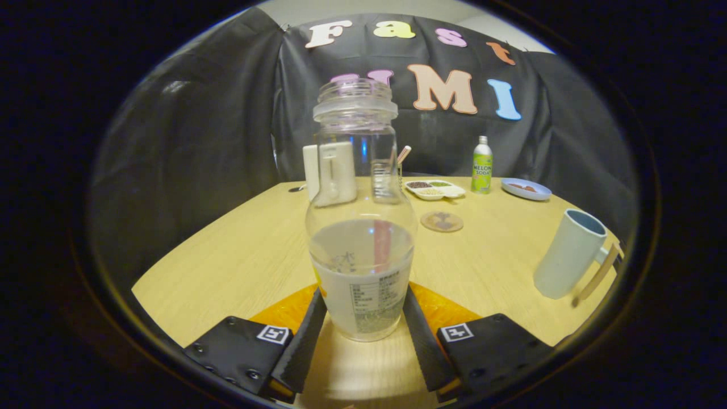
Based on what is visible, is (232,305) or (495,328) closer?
(495,328)

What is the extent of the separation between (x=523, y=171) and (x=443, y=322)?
3.687ft

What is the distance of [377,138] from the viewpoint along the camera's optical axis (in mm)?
80

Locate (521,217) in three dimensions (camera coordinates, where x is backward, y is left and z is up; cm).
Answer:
(-33.3, -36.3, -1.5)

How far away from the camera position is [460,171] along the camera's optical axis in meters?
0.835

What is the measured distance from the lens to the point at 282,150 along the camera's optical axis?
0.842 m

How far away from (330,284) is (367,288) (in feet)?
0.068

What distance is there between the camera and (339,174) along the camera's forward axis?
8.3 cm

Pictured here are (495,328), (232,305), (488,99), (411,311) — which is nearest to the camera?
(495,328)

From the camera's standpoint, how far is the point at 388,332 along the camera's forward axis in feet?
0.414

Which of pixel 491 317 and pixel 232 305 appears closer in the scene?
pixel 491 317

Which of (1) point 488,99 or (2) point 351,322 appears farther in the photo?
(1) point 488,99

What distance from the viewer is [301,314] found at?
0.094 m

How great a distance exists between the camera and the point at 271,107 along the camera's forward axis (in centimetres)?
64.9

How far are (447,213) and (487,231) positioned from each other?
4.00 inches

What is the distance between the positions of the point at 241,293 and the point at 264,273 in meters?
0.053

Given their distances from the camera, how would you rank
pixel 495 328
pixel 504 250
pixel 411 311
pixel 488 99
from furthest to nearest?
pixel 488 99 > pixel 504 250 > pixel 411 311 > pixel 495 328

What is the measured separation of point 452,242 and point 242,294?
329mm

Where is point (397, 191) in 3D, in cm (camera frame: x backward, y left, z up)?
(-9.1, -1.4, 1.2)

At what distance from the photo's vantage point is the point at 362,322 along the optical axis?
0.106 m

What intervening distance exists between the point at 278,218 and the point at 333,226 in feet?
1.249

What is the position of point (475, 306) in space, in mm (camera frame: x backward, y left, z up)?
(-157, -119, -121)

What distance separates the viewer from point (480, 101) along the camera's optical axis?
2.200 feet
